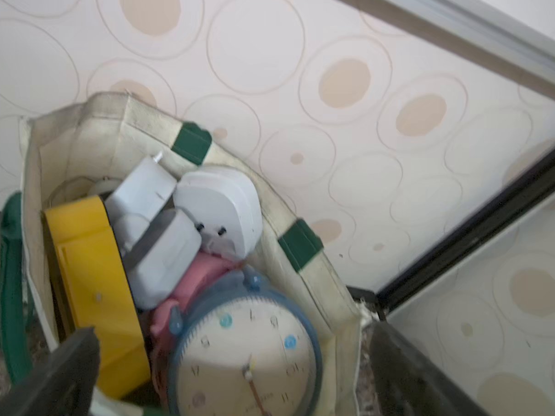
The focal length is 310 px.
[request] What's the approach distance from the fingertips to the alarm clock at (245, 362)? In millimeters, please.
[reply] 87 mm
